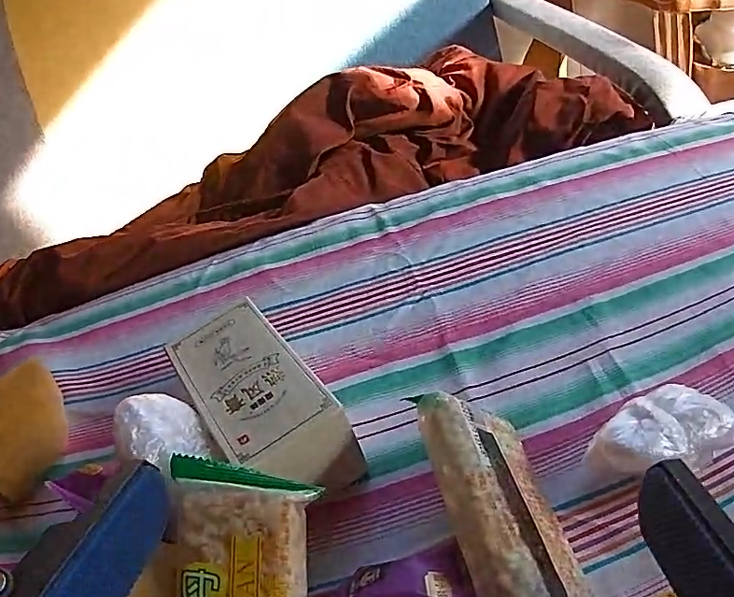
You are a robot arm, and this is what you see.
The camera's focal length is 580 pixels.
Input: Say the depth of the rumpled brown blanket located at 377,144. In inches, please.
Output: Approx. 22.0 in.
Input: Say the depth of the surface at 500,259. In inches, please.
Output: Approx. 13.5 in.
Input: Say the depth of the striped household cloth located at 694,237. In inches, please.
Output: Approx. 12.5 in.
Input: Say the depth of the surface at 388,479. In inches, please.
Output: Approx. 9.9 in.
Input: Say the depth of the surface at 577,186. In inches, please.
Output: Approx. 14.9 in.
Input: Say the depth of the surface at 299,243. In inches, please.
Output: Approx. 15.7 in.
